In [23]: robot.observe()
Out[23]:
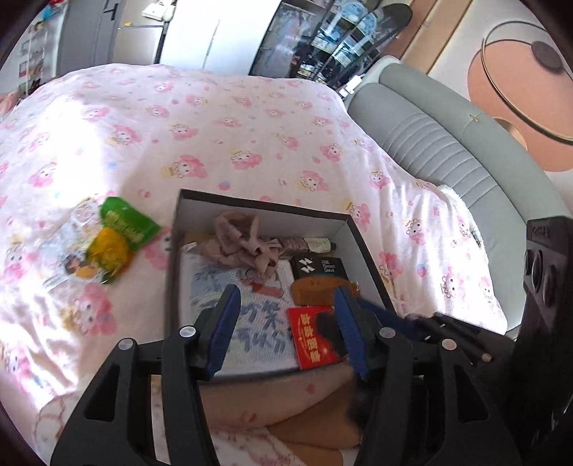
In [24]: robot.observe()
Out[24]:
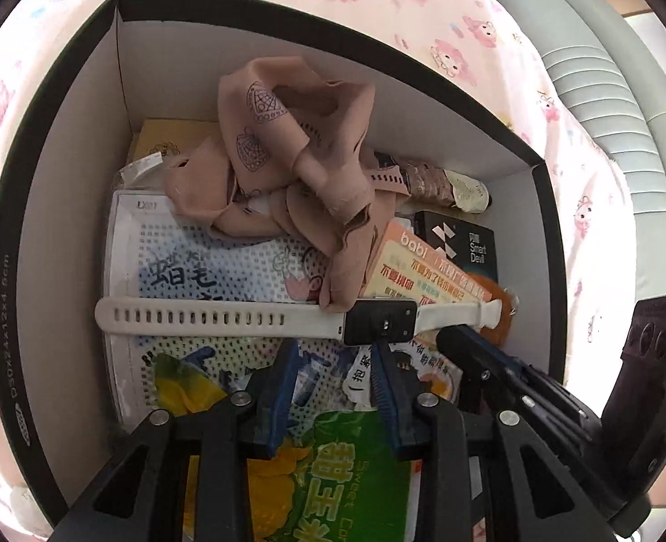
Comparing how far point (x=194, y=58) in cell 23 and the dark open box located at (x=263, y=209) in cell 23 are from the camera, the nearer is the dark open box located at (x=263, y=209) in cell 23.
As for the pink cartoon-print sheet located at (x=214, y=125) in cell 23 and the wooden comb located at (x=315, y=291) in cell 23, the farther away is the pink cartoon-print sheet.
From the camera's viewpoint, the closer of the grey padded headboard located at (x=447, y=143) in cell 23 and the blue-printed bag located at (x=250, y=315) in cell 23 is the blue-printed bag.
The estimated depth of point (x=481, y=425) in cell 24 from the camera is 2.6 inches.
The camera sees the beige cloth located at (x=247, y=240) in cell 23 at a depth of 11.5 inches.
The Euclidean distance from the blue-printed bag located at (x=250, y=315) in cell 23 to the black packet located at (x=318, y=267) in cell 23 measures 6.0 inches.
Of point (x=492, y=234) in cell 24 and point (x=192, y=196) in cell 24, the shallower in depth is point (x=192, y=196) in cell 24.
